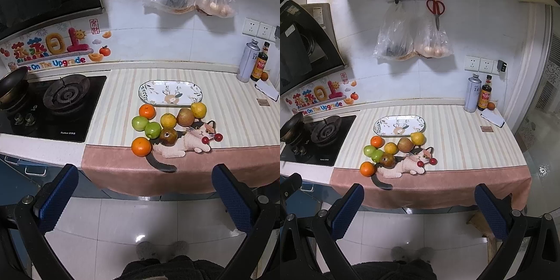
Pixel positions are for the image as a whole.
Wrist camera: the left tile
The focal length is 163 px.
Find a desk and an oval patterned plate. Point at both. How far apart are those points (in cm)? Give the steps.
Desk: at (236, 107), depth ≈ 65.9 cm
Oval patterned plate: at (170, 93), depth ≈ 71.8 cm
Difference across the image ≈ 30.9 cm
Depth difference = 71.8 - 65.9 = 5.9 cm
Straight-line distance = √(difference across the image² + depth difference²) = √(30.9² + 5.9²) = 31.5 cm
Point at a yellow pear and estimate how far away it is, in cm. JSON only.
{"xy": [198, 110], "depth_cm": 59.3}
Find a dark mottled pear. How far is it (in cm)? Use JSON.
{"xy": [168, 136], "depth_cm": 51.8}
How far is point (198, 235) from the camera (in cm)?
91.9
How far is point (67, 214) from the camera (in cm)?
103.6
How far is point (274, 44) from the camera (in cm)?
63.1
